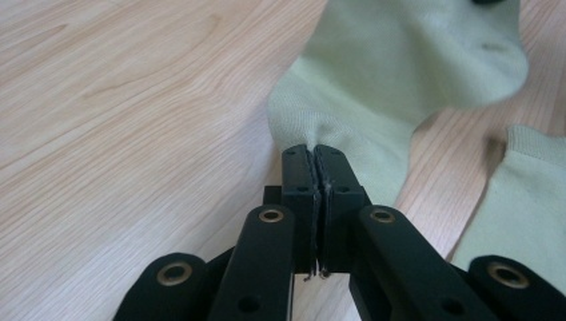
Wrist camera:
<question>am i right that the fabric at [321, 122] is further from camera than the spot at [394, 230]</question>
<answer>yes</answer>
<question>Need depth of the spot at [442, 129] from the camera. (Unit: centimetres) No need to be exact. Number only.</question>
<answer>17</answer>
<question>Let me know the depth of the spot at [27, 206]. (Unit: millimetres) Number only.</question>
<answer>132</answer>
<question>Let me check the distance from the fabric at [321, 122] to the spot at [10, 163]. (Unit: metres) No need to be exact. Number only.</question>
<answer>0.15</answer>
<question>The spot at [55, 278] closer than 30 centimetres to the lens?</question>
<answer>yes</answer>
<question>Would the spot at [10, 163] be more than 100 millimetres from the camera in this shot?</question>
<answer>yes</answer>
